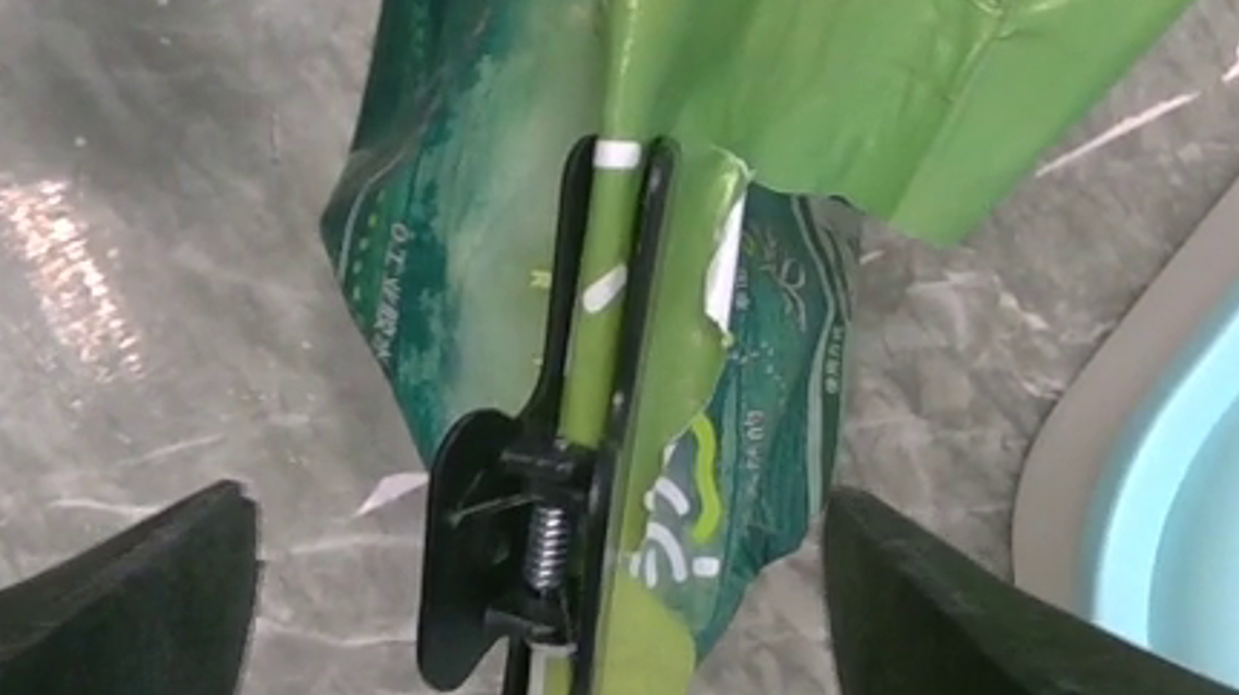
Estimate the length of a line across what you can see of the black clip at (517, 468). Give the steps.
True size ≈ 2.2 cm
Endpoints: (436, 457), (612, 483)
Size in the image = √((612 - 436)² + (483 - 457)²) = 178 px
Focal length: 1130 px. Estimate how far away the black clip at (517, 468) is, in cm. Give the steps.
Depth = focal length × true size / size in the image = 1130 × 2.2 / 178 = 14.0 cm
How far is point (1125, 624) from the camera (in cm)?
25.5
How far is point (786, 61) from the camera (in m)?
0.147
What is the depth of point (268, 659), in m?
0.317
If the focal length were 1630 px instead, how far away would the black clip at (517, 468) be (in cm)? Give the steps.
Depth = focal length × true size / size in the image = 1630 × 2.2 / 178 = 20.1 cm
